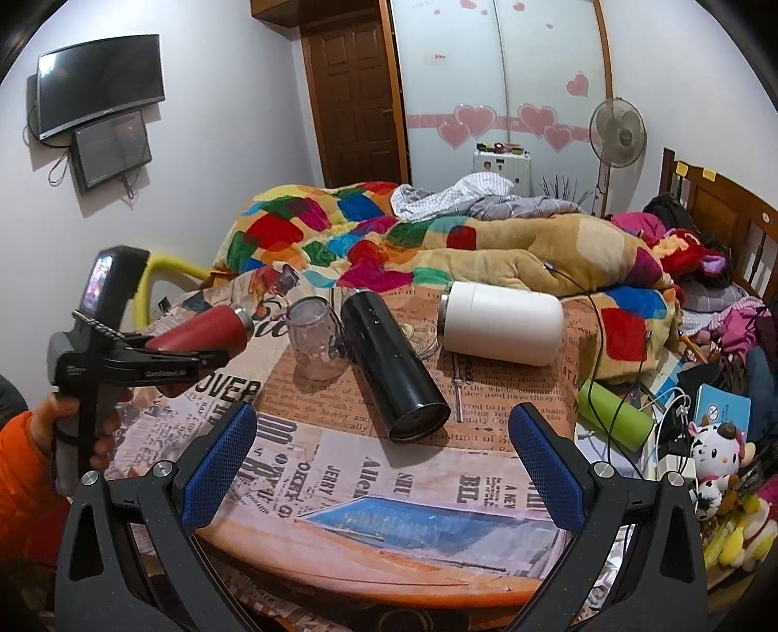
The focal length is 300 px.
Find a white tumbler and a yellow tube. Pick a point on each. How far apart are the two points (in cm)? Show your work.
White tumbler: pixel (485, 321), depth: about 30.7 cm
Yellow tube: pixel (168, 262), depth: about 122.6 cm
Offset in the image plane: about 120.9 cm
Depth offset = 122.6 - 30.7 = 91.9 cm
Straight-line distance = sqrt(offset in the image plane^2 + depth offset^2) = sqrt(120.9^2 + 91.9^2) = 151.9 cm
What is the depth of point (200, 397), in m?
0.371
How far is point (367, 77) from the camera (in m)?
2.028
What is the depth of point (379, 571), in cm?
19.1
